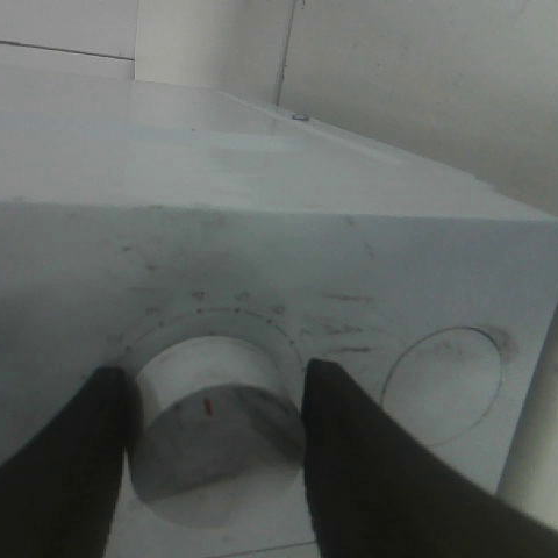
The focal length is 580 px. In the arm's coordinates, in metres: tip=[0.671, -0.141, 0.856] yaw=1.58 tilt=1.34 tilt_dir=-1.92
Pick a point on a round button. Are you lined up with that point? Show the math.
Round button: at (441, 388)
Where the gripper would land, going straight down: (211, 407)
Error right in the picture ≈ -0.012 m, after correcting for the viewing angle (in raw pixels, the point is right of the landing spot)
Error up in the picture ≈ -0.002 m
Picture right, in the arm's axes = (cos(yaw), sin(yaw)) = (cos(1.58), sin(1.58)) = (-0.009, 1.000)
Picture up, in the arm's axes = (-sin(yaw), cos(yaw)) = (-1.000, -0.009)
Move = error right * picture right + error up * picture up = -0.012 * (-0.009, 1.000) + (-0.002) * (-1.000, -0.009) = (0.002, -0.012) m
New position = tip + move = (0.671, -0.141) + (0.002, -0.012) = (0.673, -0.153) m
Distance to move = sqrt(0.002^2 + (-0.012)^2) = 0.012 m
Lined up (within 0.02 m)? 0.012 < 0.02, so yes
